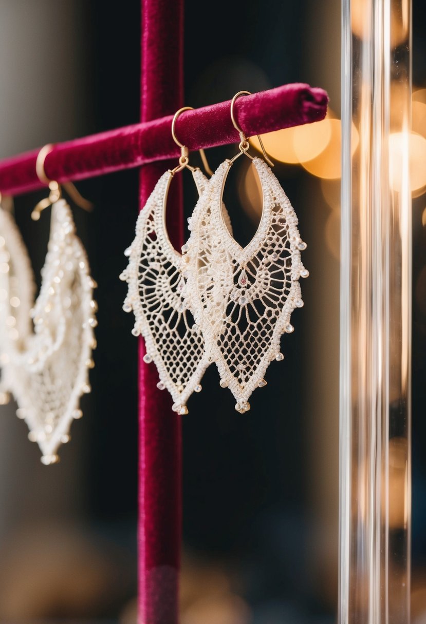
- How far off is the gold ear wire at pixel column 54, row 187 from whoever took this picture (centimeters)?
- Maybe 16.8cm.
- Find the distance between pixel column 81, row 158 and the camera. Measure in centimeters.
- Somewhere near 16.0cm.
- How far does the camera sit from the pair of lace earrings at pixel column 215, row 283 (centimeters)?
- The camera is 14.1cm from the pair of lace earrings at pixel column 215, row 283.
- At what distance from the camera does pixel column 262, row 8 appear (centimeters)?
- Somewhere near 17.2cm.
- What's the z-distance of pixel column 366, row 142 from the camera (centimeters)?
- I'd say 13.1cm.
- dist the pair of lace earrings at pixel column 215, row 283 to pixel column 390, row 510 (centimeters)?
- They're about 5.6cm apart.
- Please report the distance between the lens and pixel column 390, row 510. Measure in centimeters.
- Close to 13.3cm.
